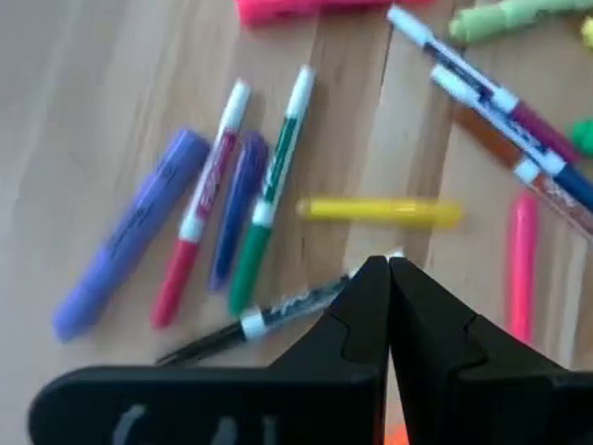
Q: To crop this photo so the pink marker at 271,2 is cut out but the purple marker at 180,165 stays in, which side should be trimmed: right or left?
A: right
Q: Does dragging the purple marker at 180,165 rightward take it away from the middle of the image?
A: no
